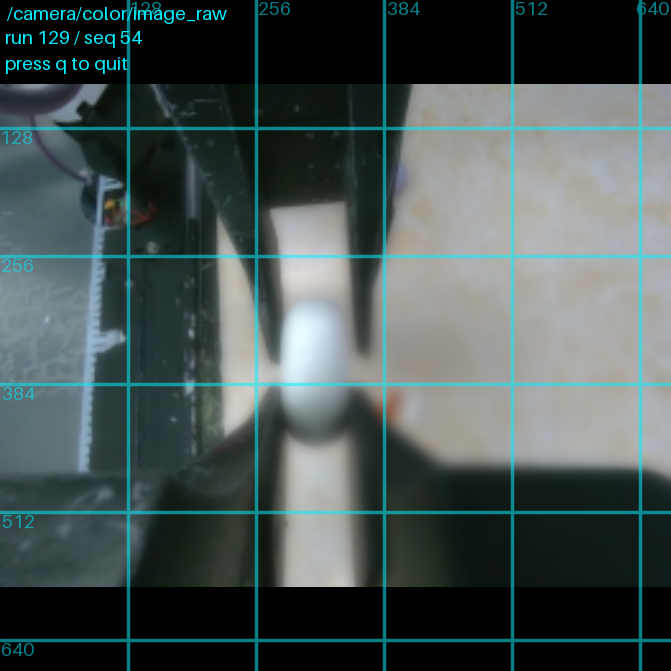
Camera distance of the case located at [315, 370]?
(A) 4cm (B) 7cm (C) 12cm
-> C
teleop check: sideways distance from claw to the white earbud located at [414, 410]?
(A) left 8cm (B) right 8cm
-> B
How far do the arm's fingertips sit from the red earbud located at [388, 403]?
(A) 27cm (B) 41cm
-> A
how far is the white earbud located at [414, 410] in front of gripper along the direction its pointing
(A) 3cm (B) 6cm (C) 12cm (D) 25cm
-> C
